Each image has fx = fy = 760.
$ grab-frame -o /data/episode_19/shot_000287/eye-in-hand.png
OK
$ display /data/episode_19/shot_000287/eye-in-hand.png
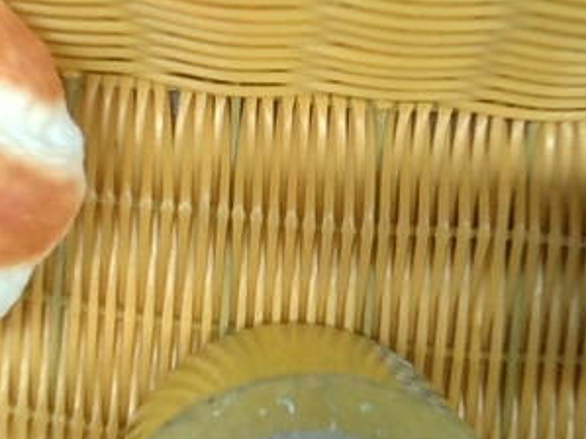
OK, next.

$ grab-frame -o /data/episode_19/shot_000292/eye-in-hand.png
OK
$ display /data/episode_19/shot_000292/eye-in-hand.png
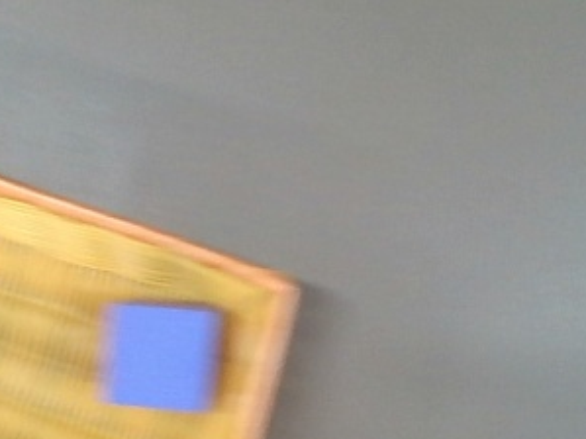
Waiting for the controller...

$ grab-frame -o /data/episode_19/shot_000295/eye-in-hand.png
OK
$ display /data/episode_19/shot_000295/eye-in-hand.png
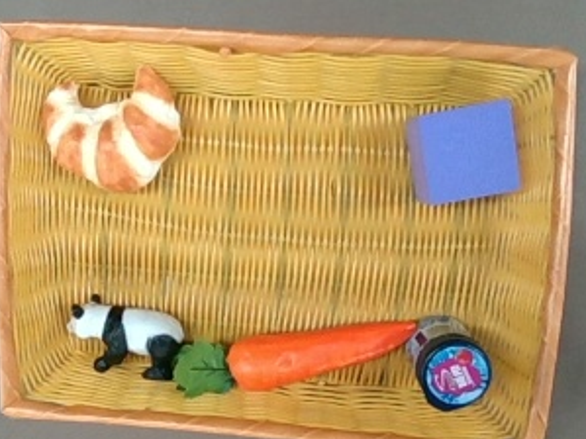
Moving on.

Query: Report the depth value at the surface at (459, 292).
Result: 0.587 metres from the camera.
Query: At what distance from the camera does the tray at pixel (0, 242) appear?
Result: Somewhere near 0.535 metres.
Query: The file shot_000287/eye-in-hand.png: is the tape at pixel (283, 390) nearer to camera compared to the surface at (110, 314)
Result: yes
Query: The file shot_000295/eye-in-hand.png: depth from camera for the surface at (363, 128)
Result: Looks like 0.583 metres.
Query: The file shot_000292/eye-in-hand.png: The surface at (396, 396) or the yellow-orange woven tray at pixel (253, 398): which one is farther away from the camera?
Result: The surface at (396, 396) is further.
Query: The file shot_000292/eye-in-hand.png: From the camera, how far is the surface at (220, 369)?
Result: Looks like 0.458 metres.
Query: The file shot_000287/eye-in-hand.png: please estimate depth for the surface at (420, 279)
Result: Close to 0.223 metres.
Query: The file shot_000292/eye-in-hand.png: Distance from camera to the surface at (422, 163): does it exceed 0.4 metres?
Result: yes
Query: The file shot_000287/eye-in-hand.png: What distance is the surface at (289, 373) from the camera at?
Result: Somewhere near 0.174 metres.
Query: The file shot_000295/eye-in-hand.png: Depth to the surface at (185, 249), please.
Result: Depth: 0.589 metres.
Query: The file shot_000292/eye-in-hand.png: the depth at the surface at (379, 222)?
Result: 0.514 metres from the camera.
